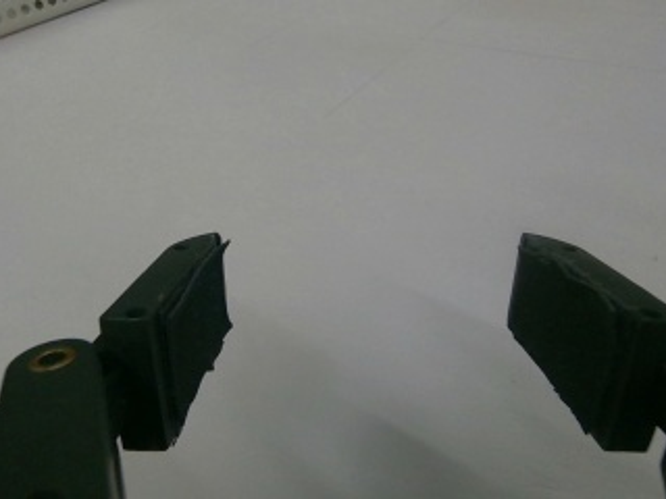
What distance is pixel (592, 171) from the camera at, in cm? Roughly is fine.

Pixel (592, 171) sits about 21 cm away.

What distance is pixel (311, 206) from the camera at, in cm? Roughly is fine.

Pixel (311, 206) sits about 21 cm away.

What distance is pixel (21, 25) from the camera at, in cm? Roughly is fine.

Pixel (21, 25) sits about 42 cm away.

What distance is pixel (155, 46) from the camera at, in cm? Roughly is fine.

Pixel (155, 46) sits about 37 cm away.

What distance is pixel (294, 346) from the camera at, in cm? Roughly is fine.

Pixel (294, 346) sits about 15 cm away.

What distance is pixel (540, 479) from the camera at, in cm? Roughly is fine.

Pixel (540, 479) sits about 12 cm away.

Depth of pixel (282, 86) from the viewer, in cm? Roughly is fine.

Roughly 30 cm.

